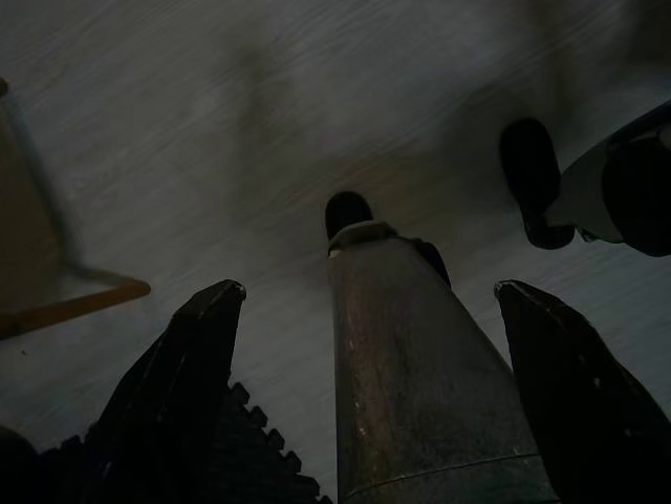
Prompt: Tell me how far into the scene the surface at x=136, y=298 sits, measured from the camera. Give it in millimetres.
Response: 627 mm from the camera.

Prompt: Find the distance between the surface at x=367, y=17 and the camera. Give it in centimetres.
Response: 57.2 cm or so.

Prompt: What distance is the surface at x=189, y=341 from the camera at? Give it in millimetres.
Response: 78 mm from the camera.

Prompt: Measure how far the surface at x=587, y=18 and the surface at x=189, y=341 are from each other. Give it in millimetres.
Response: Best guess: 687 mm.

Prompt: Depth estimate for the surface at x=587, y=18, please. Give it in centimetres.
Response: 56.8 cm or so.

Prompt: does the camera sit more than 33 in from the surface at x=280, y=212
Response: no

